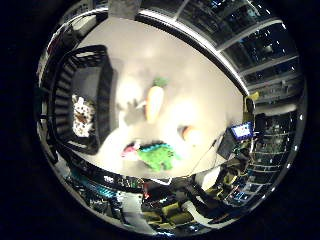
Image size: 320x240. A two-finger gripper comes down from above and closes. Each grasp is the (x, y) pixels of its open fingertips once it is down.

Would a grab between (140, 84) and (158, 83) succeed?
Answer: No

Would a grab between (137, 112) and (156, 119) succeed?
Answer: No

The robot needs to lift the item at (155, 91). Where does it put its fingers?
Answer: [[143, 100], [161, 108]]

